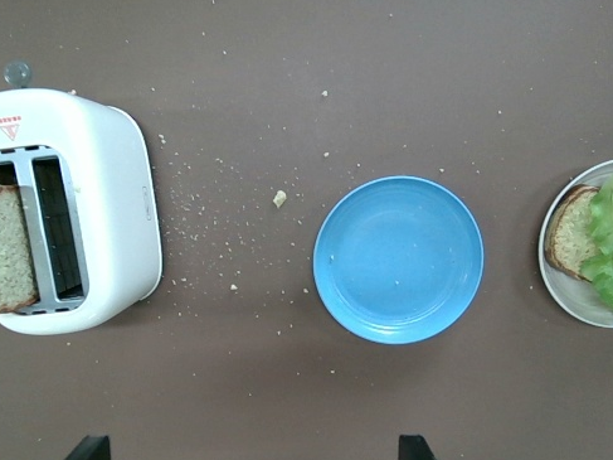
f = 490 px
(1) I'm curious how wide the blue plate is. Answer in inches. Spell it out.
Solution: eight inches
